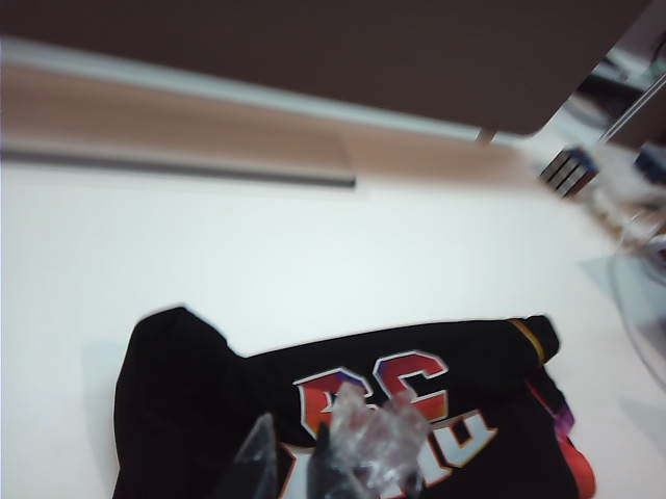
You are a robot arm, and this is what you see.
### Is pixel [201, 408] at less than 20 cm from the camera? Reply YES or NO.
NO

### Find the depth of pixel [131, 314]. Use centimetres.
The camera is 35.9 cm from pixel [131, 314].

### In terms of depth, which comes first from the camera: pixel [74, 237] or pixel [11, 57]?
Looks like pixel [74, 237].

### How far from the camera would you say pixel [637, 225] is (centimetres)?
Pixel [637, 225] sits about 78.7 cm away.

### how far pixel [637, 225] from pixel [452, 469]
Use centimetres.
It's about 60.7 cm.

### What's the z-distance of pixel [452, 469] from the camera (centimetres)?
38.6 cm or so.

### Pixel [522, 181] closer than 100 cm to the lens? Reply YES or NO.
YES

